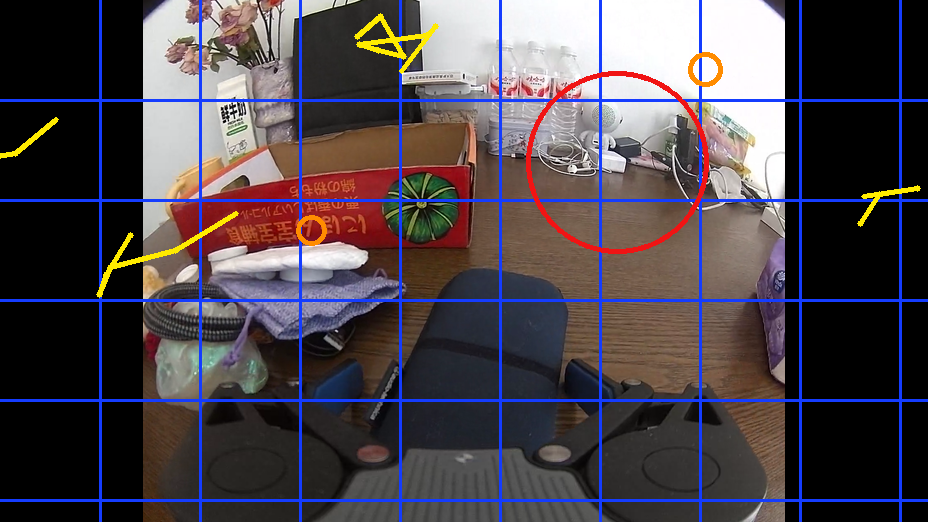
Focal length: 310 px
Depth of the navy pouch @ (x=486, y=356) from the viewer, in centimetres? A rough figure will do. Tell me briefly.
Looks like 13 cm.

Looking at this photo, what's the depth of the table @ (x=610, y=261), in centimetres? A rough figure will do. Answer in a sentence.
It's about 24 cm away.

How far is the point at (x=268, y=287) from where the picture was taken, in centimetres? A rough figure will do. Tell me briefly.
Depth: 16 cm.

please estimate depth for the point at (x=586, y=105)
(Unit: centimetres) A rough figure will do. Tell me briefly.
Somewhere near 52 cm.

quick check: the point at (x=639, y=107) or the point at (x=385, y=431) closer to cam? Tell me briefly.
Closer: the point at (x=385, y=431)

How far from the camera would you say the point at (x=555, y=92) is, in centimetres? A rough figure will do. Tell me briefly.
Looks like 52 cm.

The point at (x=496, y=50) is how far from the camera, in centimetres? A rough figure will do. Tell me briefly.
Around 52 cm.

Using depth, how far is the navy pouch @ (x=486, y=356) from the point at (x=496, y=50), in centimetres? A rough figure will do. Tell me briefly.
~62 cm

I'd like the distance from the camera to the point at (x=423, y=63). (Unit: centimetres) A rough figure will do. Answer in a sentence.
It's about 55 cm away.

